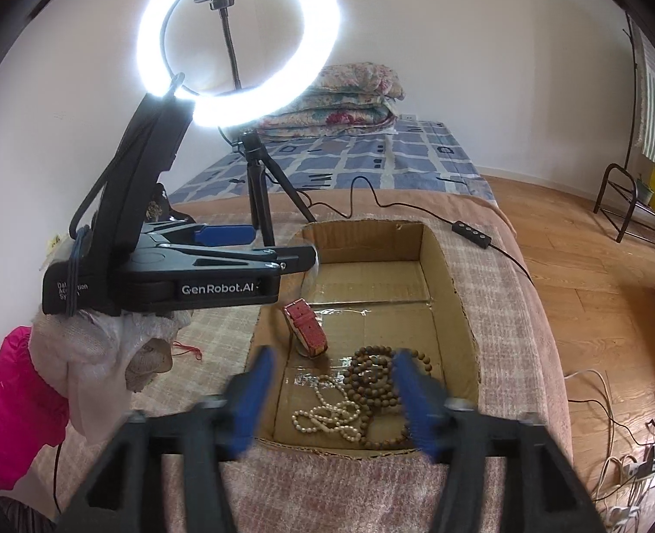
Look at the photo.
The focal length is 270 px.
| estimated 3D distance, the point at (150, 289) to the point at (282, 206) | 460 millimeters |
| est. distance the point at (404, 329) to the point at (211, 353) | 220 millimeters |
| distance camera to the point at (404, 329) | 269 millimeters |
